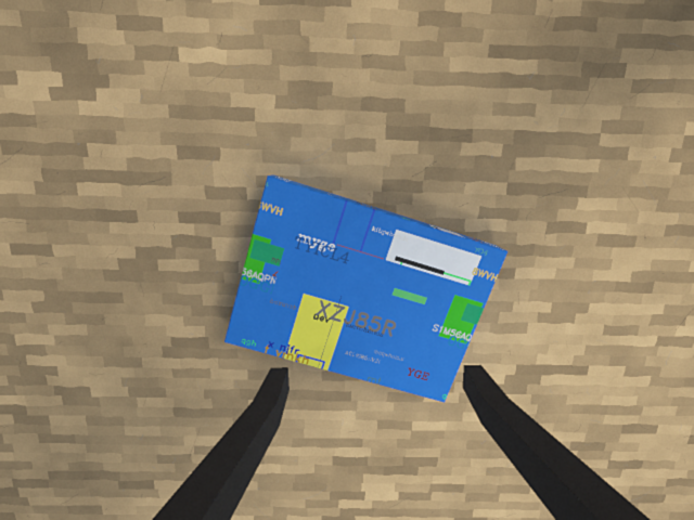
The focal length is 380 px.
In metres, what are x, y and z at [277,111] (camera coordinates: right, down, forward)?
(-0.045, -0.095, 0.241)

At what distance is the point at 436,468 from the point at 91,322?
287 millimetres

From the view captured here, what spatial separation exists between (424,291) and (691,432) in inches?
10.22

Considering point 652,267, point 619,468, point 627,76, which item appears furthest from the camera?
point 619,468

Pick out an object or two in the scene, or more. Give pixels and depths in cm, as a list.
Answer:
- box [360,289]: 24.5 cm

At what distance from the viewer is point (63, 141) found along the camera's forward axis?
243mm

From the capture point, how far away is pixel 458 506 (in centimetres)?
31.5

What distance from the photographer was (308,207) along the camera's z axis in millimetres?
232

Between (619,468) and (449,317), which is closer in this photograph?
(449,317)

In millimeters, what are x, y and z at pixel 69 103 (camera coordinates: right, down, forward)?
(-175, -99, 238)

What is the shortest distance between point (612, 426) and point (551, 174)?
20.8cm

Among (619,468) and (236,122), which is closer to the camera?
(236,122)

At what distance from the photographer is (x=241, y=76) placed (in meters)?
0.236

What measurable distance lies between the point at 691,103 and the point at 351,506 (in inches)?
15.04

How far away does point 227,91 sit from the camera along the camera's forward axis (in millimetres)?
238

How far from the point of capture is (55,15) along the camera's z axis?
227 mm

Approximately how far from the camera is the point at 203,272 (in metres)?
0.265

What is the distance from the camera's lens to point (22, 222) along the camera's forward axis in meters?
0.255
